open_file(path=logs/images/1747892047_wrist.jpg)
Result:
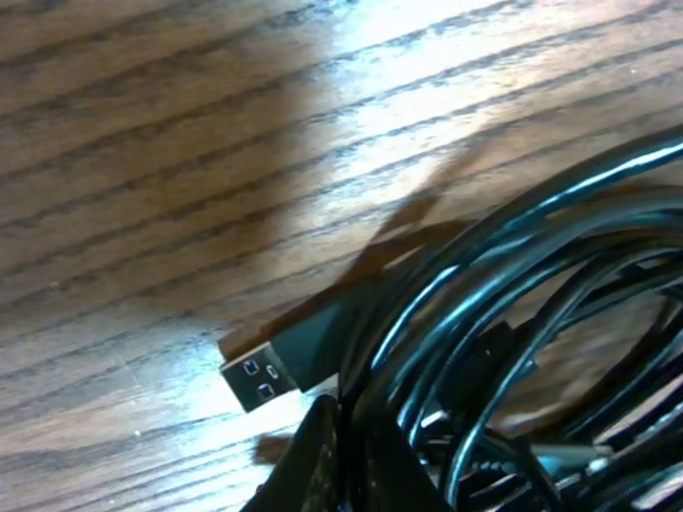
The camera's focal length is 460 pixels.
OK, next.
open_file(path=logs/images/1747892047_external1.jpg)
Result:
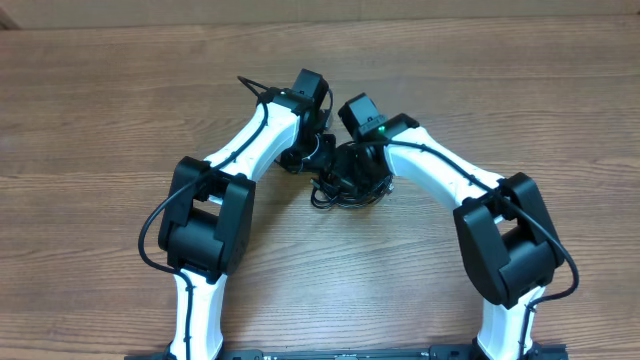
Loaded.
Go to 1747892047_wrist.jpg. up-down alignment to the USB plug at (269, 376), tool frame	Up by 0.3 cm
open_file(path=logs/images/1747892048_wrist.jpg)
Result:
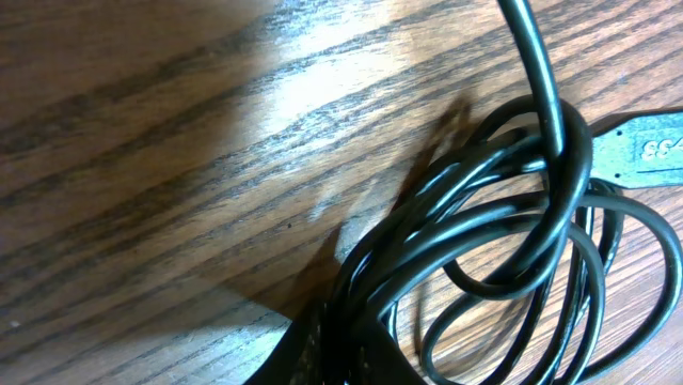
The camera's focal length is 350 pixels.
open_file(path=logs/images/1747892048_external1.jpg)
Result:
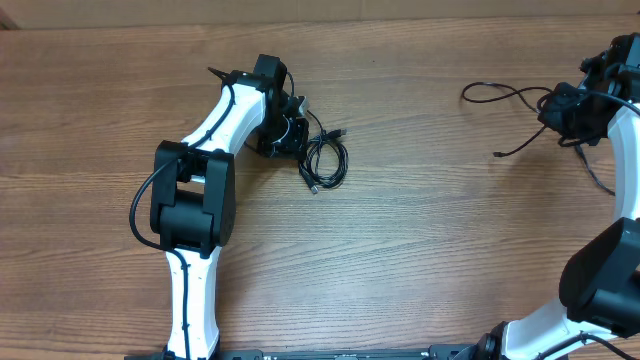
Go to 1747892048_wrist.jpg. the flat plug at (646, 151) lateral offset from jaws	Right by 9.4 cm
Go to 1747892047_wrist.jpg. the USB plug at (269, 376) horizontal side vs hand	Left
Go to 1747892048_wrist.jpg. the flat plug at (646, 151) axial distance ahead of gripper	3.0 cm
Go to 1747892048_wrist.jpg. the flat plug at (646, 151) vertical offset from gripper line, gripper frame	Up by 3.7 cm
